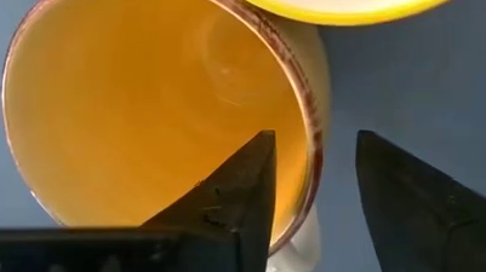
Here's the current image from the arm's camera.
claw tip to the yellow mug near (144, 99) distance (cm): 6.7
